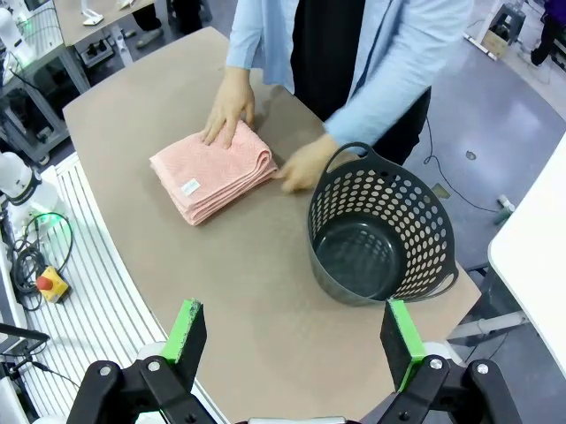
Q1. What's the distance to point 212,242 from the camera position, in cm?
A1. Roughly 67.4 cm.

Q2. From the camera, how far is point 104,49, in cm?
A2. About 227.1 cm.

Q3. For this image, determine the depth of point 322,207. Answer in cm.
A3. 57.0 cm, roughly.

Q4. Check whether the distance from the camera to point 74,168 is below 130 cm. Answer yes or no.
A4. yes

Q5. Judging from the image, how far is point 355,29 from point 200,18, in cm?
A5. That's roughly 204.9 cm.

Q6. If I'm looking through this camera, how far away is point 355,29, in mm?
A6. Maybe 565 mm.

